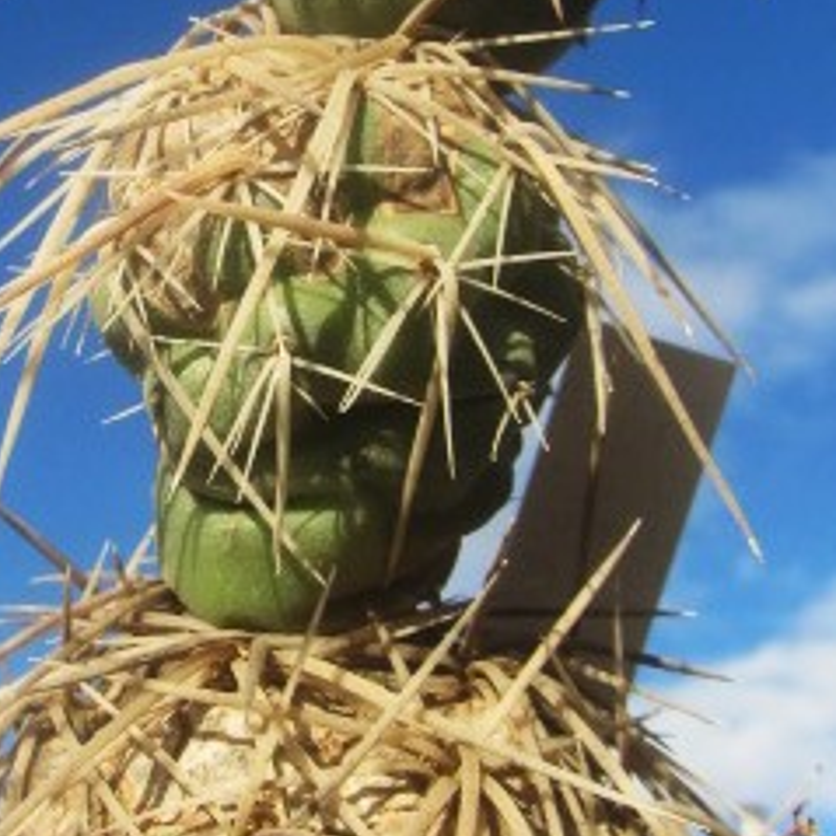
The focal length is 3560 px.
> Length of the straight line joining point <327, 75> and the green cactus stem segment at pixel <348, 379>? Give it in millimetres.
Approximately 24mm.
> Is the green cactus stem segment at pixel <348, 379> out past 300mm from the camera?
No.
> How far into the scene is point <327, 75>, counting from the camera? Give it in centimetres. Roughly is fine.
Approximately 26cm.
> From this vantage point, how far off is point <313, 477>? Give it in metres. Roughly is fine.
Approximately 0.26m.
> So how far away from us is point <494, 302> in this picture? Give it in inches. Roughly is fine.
Approximately 10in.
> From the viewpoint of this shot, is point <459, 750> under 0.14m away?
No.
